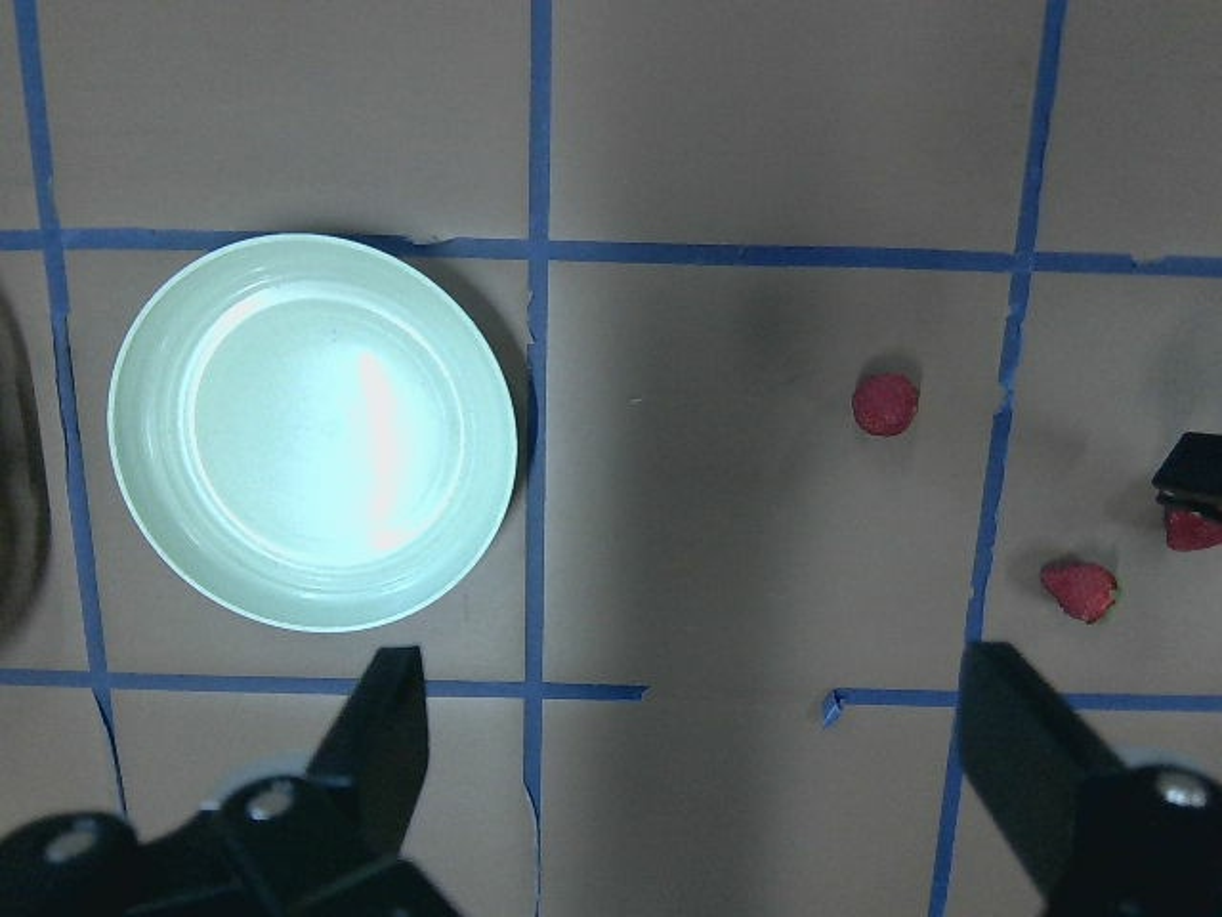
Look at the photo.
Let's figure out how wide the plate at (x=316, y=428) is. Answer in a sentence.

The plate at (x=316, y=428) measures 0.195 metres across.

